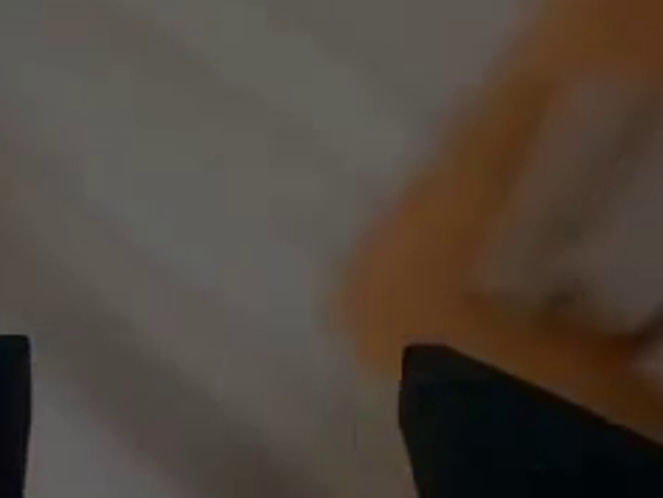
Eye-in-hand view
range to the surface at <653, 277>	9.6 in
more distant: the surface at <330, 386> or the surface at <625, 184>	The surface at <330, 386>
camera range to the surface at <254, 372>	11.6 in
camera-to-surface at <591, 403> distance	11.3 in
